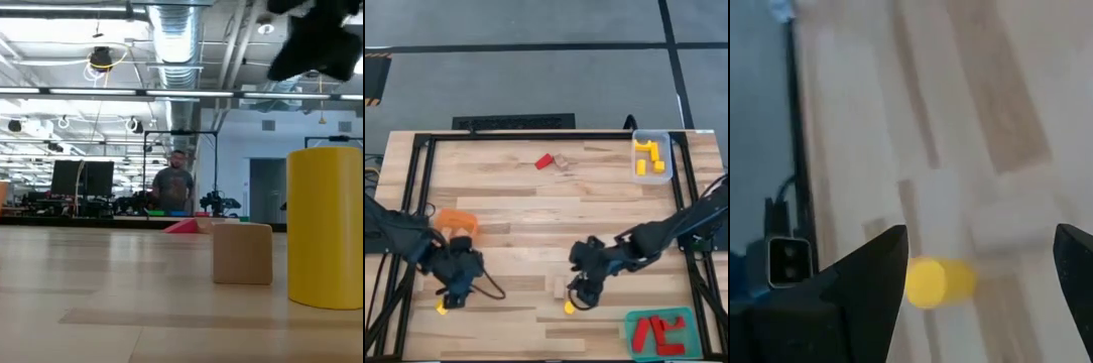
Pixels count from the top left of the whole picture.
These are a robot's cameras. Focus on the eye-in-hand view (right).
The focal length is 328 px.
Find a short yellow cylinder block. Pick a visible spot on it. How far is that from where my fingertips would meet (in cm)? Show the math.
Where the fingertips would meet: pixel (981, 241), depth ~ 10.9 cm
Short yellow cylinder block: pixel (940, 280), depth ~ 19.6 cm
Ahead = object depth - fingertip depth = 19.6 - 10.9 = 8.7 cm
Right of the fingertips ~ -1.6 cm
Down from the fingertips ~ 3.9 cm
Distance = sqrt(ahead**2 + right**2 + down**2) = sqrt(8.7**2 + (-1.6)**2 + 3.9**2) = 9.7 cm
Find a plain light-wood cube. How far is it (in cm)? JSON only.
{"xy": [1009, 224], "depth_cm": 24.8}
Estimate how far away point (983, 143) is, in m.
0.27
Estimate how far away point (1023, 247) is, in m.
0.24
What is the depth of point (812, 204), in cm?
32.3
